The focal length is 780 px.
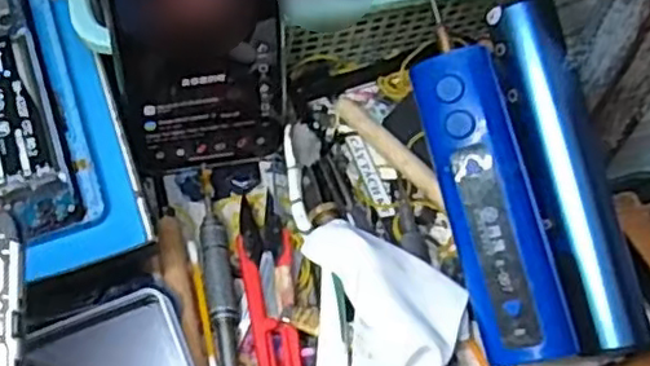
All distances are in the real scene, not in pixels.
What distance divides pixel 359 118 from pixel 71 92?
0.479ft

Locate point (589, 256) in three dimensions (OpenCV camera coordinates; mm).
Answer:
(107, 30, 342)

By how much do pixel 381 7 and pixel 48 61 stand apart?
162 millimetres

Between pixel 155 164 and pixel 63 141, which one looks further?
pixel 155 164

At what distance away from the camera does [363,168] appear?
15.53 inches

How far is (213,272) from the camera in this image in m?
0.35

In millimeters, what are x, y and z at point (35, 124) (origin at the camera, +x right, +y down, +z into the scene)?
(-132, -26, 339)

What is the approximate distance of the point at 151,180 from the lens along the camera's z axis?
14.85 inches

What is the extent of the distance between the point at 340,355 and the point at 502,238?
0.263 feet

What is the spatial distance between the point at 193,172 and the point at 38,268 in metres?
0.11

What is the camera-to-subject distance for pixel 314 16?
364 mm

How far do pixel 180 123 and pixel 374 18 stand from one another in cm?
11.0

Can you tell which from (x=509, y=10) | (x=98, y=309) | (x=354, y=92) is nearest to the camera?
(x=98, y=309)

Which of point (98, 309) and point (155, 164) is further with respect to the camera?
point (155, 164)

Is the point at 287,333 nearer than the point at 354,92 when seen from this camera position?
Yes

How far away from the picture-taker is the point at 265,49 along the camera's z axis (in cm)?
34.9

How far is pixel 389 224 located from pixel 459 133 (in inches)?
2.56

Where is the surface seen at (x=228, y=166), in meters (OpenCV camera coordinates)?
(-0.049, -0.009, 0.389)

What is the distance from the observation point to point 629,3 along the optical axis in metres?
0.32

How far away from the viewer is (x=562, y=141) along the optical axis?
1.153ft

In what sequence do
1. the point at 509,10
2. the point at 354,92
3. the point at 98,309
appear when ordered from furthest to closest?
the point at 354,92, the point at 509,10, the point at 98,309

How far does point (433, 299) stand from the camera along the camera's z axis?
0.34m

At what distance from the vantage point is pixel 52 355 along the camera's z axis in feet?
1.09
